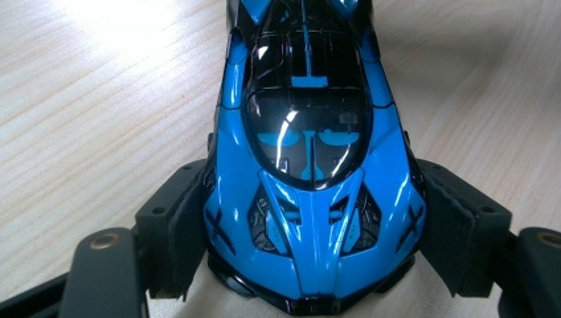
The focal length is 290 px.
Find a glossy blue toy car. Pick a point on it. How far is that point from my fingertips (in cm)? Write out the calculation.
Where the fingertips would meet: at (305, 178), depth ≈ 11.4 cm
Glossy blue toy car: at (314, 195), depth ≈ 7.7 cm
Forward = object depth − fingertip depth = 7.7 − 11.4 = -3.7 cm
Right of the fingertips ≈ -0.1 cm
Down from the fingertips ≈ 0.2 cm
Straight-line distance = √(forward² + right² + down²) = √((-3.7)² + (-0.1)² + 0.2²) = 3.7 cm
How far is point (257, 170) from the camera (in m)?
0.080
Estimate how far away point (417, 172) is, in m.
0.080
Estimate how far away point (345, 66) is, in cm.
8.9
